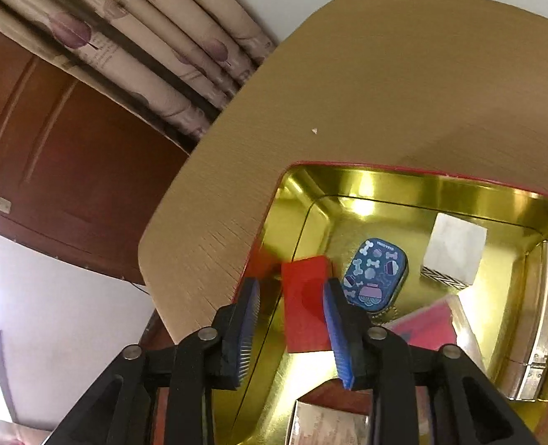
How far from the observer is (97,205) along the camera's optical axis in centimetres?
65.3

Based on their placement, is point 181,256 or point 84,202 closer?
point 181,256

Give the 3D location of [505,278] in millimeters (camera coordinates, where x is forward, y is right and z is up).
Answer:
(100, 134, -33)

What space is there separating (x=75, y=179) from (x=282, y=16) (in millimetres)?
726

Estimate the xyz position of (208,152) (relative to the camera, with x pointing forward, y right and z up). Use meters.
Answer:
(0.309, -0.084, 0.088)

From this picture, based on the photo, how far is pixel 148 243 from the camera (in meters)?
0.318

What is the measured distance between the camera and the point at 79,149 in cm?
54.9

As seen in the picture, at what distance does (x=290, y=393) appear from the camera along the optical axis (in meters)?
0.147

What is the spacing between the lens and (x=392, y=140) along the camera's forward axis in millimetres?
179

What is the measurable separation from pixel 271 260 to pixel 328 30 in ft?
1.125

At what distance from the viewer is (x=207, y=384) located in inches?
2.19

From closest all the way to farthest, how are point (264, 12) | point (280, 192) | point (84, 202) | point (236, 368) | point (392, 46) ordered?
point (236, 368) < point (280, 192) < point (392, 46) < point (264, 12) < point (84, 202)

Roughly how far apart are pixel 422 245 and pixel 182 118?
658 millimetres

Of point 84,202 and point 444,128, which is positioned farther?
point 84,202

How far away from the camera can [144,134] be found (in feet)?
2.140

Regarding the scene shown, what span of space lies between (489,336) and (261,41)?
30.37 inches

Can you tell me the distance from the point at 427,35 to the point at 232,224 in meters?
0.307

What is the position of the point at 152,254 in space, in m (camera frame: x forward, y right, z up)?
(0.303, -0.157, -0.042)

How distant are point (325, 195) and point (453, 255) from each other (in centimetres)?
9.2

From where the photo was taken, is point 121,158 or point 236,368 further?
point 121,158

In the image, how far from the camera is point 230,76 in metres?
0.635

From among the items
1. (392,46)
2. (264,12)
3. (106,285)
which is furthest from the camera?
(106,285)

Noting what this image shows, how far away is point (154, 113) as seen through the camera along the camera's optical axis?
1.908 ft
